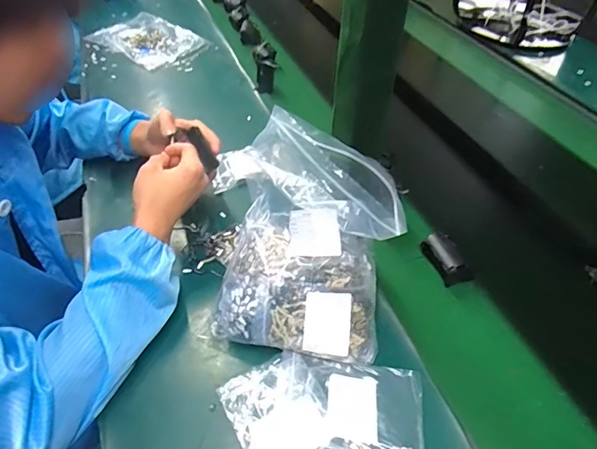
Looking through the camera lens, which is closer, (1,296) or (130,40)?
(1,296)

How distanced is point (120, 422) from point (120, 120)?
45.1cm

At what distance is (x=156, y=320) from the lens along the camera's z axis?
49.1cm

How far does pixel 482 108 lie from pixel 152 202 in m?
0.985

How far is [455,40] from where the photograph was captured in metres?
1.206

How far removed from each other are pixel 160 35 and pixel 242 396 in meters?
0.937

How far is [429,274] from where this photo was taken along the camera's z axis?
60.2 cm

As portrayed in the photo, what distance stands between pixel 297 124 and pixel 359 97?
72mm

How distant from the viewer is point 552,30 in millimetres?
1214

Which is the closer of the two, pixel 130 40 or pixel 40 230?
pixel 40 230

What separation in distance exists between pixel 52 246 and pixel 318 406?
464mm

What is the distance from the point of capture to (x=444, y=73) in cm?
124.0

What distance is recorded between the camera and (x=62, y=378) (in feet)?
1.392

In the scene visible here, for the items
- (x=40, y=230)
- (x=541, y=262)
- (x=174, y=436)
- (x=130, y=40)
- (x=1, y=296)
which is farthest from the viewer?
(x=130, y=40)

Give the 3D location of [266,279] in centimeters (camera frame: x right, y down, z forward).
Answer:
(-3.4, 5.8, 46.8)

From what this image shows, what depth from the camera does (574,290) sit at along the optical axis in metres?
0.657

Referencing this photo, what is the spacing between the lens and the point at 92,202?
2.155 feet

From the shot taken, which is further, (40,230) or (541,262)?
(541,262)

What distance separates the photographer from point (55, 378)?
1.388ft

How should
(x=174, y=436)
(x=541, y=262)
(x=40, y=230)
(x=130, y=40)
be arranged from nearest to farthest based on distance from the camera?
(x=174, y=436), (x=40, y=230), (x=541, y=262), (x=130, y=40)

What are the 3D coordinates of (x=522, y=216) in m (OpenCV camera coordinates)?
(0.377, -0.013, 0.740)

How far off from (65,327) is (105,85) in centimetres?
64.3

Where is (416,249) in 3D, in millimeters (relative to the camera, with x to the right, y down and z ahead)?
(168, 35, 627)
